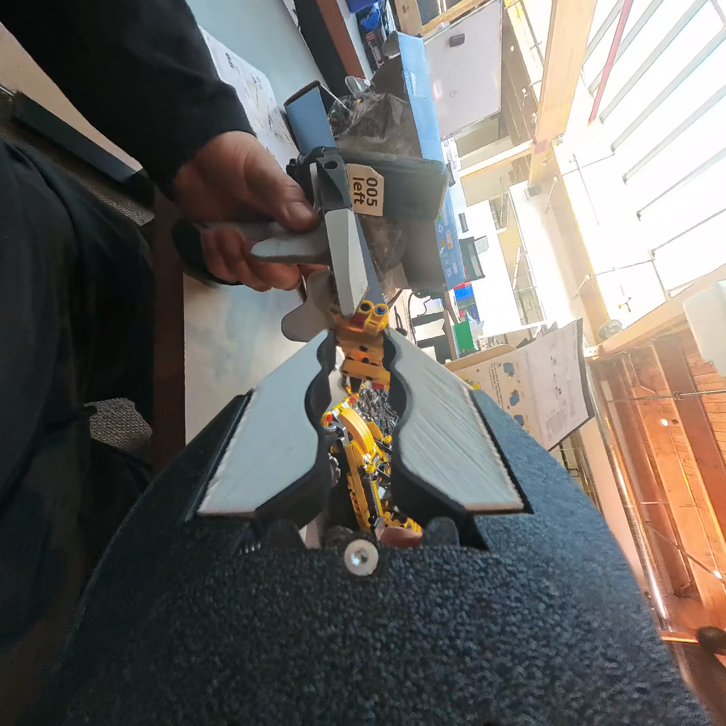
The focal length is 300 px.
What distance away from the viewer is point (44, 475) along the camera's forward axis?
0.619 feet

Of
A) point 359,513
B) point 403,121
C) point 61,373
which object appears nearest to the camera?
point 61,373

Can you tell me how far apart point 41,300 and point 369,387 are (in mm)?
386

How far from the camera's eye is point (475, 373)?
67.5 cm

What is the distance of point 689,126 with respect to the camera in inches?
166.88

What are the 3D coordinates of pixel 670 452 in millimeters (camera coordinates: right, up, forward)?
(4883, -1421, 4841)

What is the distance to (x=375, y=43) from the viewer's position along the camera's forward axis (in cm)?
71.6

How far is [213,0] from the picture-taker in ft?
1.06

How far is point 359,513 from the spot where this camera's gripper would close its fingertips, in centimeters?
22.9

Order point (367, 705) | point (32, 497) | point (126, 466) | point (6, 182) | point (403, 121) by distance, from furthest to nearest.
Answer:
point (403, 121)
point (126, 466)
point (32, 497)
point (6, 182)
point (367, 705)

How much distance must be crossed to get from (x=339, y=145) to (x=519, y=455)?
501 millimetres

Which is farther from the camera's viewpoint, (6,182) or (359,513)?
(359,513)

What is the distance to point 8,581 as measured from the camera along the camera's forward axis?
0.548ft

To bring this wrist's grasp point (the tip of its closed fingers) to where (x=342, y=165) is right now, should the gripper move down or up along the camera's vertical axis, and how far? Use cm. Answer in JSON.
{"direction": "up", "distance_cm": 9.9}

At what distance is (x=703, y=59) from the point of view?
12.862 feet

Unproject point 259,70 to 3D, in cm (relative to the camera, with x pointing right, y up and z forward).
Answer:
(-13.1, 37.0, 38.5)

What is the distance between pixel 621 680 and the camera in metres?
0.04

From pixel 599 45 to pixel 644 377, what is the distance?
5.17 metres

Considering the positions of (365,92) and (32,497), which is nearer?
(32,497)

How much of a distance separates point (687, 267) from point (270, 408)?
668.8 cm

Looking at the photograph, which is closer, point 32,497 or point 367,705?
point 367,705

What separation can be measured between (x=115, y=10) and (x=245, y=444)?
10.21 inches

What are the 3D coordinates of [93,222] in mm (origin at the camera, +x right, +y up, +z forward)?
(-230, 120, 260)

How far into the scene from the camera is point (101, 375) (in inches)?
10.33

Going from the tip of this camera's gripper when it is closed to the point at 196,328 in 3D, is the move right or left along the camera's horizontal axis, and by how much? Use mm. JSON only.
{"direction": "left", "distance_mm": 120}

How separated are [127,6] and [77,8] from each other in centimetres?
2.5

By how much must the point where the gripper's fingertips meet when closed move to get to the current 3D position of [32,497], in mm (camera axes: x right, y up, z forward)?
(-196, -94, 28)
